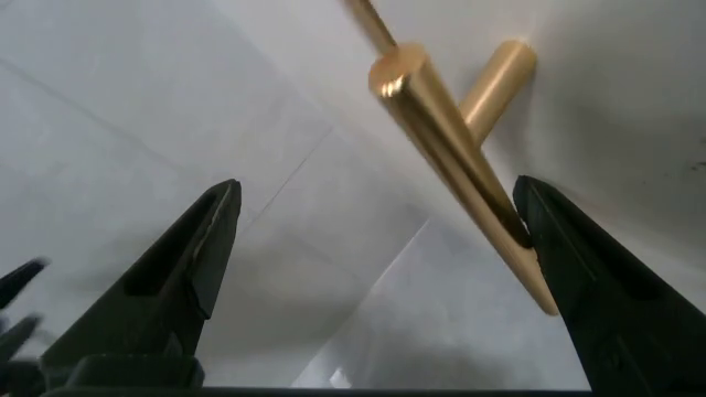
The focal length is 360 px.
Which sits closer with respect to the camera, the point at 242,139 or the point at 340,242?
the point at 242,139

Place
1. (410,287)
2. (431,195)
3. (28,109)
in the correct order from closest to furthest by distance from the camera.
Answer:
(28,109) < (431,195) < (410,287)

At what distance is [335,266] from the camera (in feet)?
2.60

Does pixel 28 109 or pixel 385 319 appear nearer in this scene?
pixel 28 109

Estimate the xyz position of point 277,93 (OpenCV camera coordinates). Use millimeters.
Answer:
(-116, -161, 553)

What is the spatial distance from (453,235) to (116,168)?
65.8 centimetres

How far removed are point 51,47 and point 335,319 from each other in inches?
28.72

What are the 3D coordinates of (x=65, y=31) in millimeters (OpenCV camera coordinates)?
(-330, -191, 409)

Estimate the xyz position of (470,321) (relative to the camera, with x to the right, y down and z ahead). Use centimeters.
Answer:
(23.2, 24.5, 71.3)

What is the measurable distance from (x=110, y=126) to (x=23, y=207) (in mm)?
156

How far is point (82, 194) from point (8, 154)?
0.288 feet

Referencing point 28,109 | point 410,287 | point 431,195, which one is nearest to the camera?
point 28,109

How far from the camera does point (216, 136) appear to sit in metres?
0.54

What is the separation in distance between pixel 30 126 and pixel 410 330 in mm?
727

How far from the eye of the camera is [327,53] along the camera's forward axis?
341 millimetres

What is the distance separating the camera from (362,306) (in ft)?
2.90

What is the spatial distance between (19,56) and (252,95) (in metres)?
0.26

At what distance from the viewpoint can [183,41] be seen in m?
0.46

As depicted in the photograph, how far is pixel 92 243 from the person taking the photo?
1.728 feet

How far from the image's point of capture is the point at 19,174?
450 mm

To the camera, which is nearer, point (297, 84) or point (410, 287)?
point (297, 84)

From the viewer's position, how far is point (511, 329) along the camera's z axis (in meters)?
0.66

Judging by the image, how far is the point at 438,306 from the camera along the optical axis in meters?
0.77
